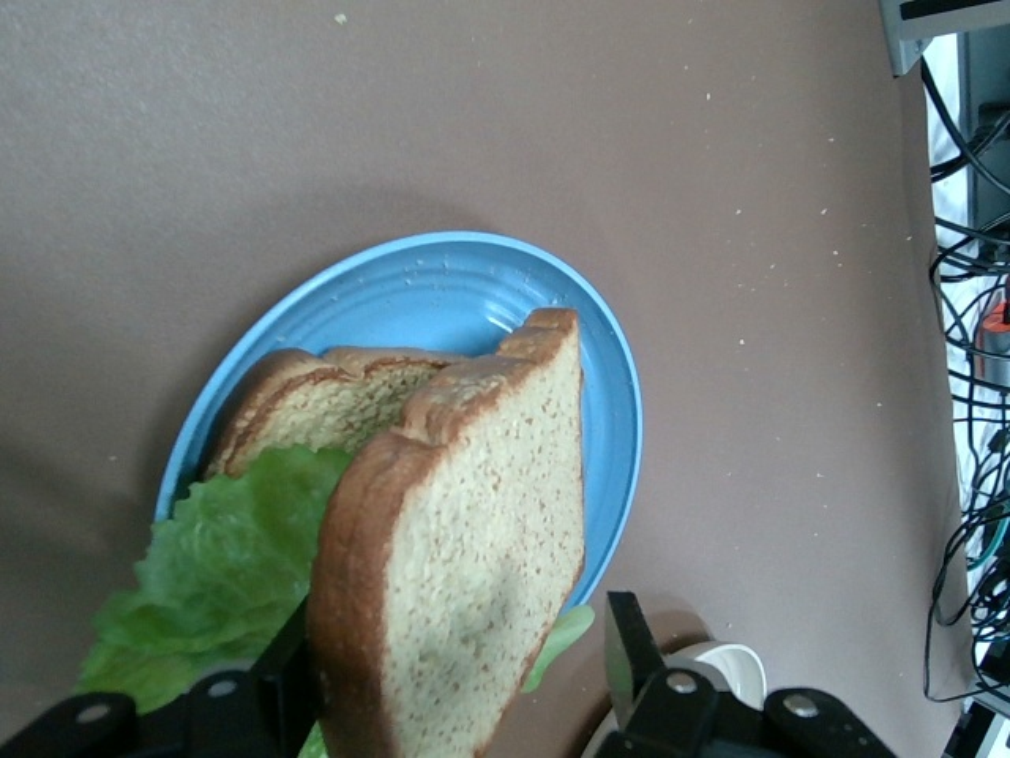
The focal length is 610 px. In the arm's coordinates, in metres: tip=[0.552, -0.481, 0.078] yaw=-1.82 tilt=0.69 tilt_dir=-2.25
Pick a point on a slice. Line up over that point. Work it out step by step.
Slice: pixel (447, 567)
Where the gripper would land: (472, 616)
Error right in the picture ≈ -0.012 m
Error up in the picture ≈ 0.029 m
Picture right, in the arm's axes = (cos(yaw), sin(yaw)) = (cos(-1.82), sin(-1.82)) = (-0.247, -0.969)
Picture up, in the arm's axes = (-sin(yaw), cos(yaw)) = (0.969, -0.247)
Move = error right · picture right + error up · picture up = -0.012 · (-0.247, -0.969) + 0.029 · (0.969, -0.247) = (0.031, 0.004) m
Goal = tip + move = (0.552, -0.481) + (0.031, 0.004) = (0.583, -0.477) m
Distance to move = √(0.031² + 0.004²) = 0.031 m
Lined up to begin with (within 0.02 m)? 0.031 ≥ 0.02, so no
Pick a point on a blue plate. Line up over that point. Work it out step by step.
Blue plate: pixel (447, 291)
Where the gripper would land: (472, 616)
Error right in the picture ≈ 0.042 m, after correcting for the viewing angle (in raw pixels, the point is left of the landing spot)
Error up in the picture ≈ 0.071 m
Picture right, in the arm's axes = (cos(yaw), sin(yaw)) = (cos(-1.82), sin(-1.82)) = (-0.247, -0.969)
Picture up, in the arm's axes = (-sin(yaw), cos(yaw)) = (0.969, -0.247)
Move = error right · picture right + error up · picture up = 0.042 · (-0.247, -0.969) + 0.071 · (0.969, -0.247) = (0.058, -0.058) m
Goal = tip + move = (0.552, -0.481) + (0.058, -0.058) = (0.610, -0.539) m
Distance to move = √(0.058² + (-0.058)²) = 0.082 m
Lined up to begin with (within 0.02 m)? 0.082 ≥ 0.02, so no
